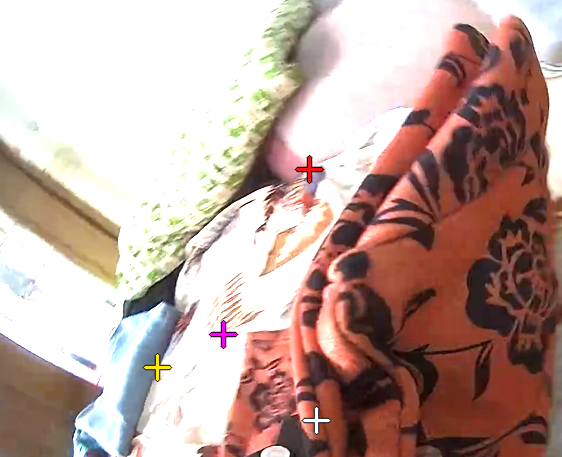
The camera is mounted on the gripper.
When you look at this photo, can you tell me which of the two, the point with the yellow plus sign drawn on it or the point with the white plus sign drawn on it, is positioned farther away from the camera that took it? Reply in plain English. It would be the point with the yellow plus sign drawn on it.
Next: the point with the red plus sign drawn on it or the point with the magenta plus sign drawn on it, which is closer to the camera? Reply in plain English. The point with the magenta plus sign drawn on it is closer.
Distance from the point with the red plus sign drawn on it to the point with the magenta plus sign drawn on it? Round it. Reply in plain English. The distance is about 32 cm.
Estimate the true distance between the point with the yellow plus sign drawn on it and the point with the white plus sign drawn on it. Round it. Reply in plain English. Approximately 70 cm.
